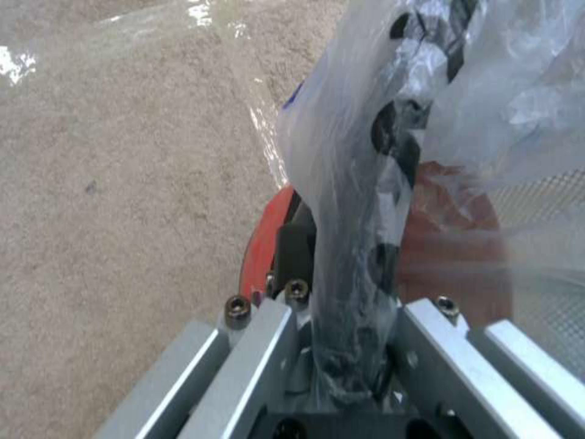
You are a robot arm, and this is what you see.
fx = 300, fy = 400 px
Question: Give an estimate of the distance between point [45, 199] and point [70, 294].
A. 13 cm
B. 9 cm
C. 34 cm
D. 21 cm
Answer: B

Question: Can you tell how far point [45, 199] is from the camera?
A. 49 cm
B. 22 cm
C. 33 cm
Answer: C

Question: Is point [70, 294] nearer to the point the photo was taken from than point [176, 50]?
A. No
B. Yes
Answer: B

Question: How far into the scene is point [119, 135], counting from the camera?
A. 36 cm
B. 17 cm
Answer: A

Question: In this picture, how far from the camera is point [64, 56]?
A. 77 cm
B. 35 cm
C. 169 cm
Answer: B

Question: Judging from the image, how far is point [69, 241] from point [162, 106]?
A. 6 cm
B. 16 cm
C. 10 cm
D. 27 cm
Answer: B

